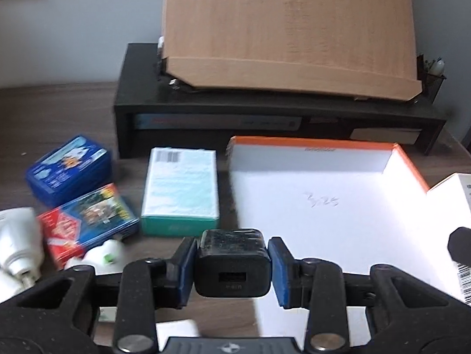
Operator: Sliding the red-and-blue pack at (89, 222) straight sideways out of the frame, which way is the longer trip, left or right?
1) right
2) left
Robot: 1
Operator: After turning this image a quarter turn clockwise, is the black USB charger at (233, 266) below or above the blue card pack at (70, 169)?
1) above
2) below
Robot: 2
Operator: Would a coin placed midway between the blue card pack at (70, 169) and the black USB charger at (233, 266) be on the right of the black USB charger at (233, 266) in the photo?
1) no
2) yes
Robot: 1
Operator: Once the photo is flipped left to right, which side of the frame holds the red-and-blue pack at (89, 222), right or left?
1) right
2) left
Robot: 1
